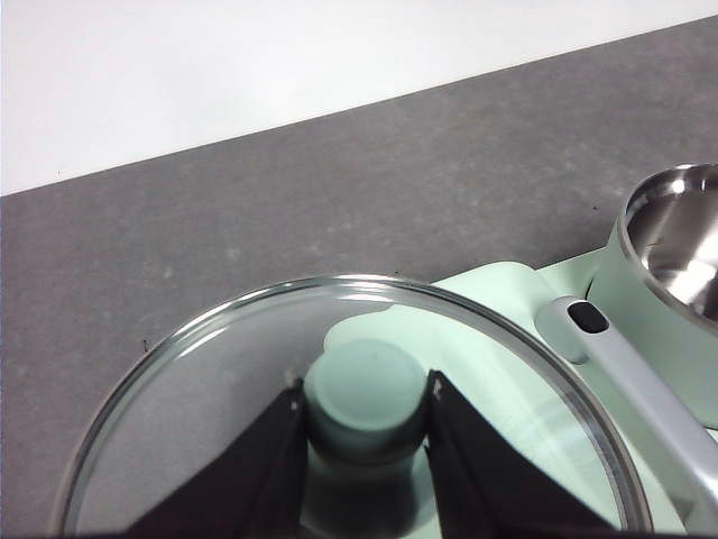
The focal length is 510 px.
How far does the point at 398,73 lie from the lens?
667mm

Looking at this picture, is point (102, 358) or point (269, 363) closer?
point (269, 363)

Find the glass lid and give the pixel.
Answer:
(192, 405)

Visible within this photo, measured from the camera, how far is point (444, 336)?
0.186m

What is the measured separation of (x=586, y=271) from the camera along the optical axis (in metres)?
0.401

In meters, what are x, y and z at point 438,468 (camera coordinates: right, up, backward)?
(0.013, -0.038, -0.097)

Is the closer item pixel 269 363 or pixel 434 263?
pixel 269 363

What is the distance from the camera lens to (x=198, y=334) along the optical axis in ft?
0.569

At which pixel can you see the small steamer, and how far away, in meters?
[679,240], 0.368 meters

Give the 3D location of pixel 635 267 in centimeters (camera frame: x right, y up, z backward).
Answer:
(15.6, 0.1, -29.9)

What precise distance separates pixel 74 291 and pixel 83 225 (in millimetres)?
94

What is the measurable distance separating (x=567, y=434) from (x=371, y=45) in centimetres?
57.0

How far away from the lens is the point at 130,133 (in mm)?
585

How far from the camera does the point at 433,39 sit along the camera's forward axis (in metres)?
0.653

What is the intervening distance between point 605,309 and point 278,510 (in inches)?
12.05

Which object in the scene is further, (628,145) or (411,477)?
(628,145)

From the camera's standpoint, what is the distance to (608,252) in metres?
0.337

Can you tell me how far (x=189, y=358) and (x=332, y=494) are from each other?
0.252 feet

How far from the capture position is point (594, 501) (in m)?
0.147
